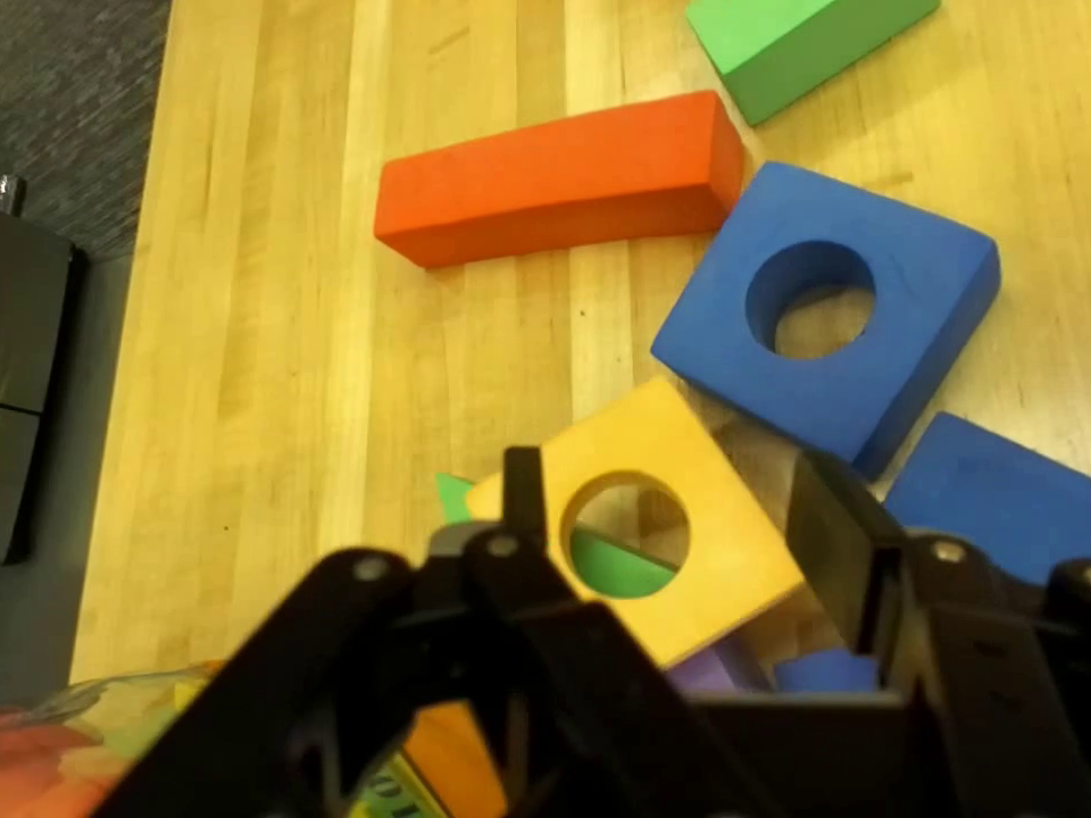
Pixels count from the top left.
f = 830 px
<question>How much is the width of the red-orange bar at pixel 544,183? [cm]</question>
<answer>Just about 4.9 centimetres.</answer>
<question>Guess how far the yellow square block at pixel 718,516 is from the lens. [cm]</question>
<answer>About 23.5 centimetres.</answer>
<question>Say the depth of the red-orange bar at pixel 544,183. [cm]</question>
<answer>The red-orange bar at pixel 544,183 sits about 31.9 centimetres away.</answer>
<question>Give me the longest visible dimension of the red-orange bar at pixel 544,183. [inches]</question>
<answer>close to 6.2 inches</answer>
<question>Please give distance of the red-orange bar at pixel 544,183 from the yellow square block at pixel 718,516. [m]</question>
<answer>Straight line: 0.152 metres.</answer>
